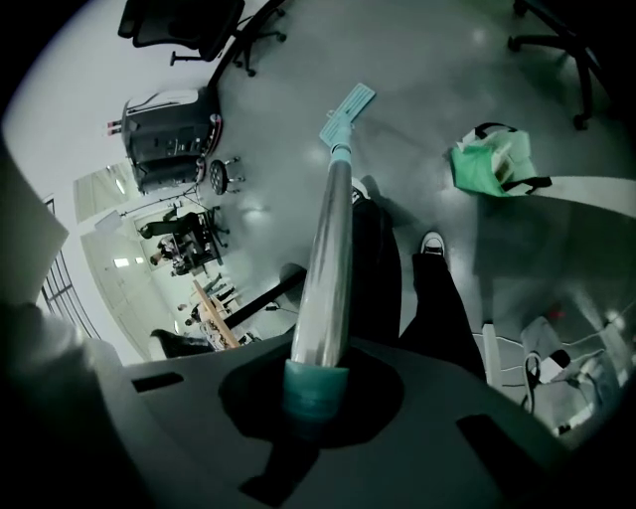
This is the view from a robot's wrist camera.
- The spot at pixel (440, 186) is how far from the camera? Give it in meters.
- 0.489 m.
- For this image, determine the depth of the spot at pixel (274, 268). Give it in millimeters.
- 1518 mm.
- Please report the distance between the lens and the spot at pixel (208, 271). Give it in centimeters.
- 546.3 cm.
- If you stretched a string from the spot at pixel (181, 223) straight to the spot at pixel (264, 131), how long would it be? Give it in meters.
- 1.635 m.
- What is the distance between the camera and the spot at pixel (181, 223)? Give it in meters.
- 1.550 m.
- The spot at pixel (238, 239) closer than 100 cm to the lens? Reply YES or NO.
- NO.
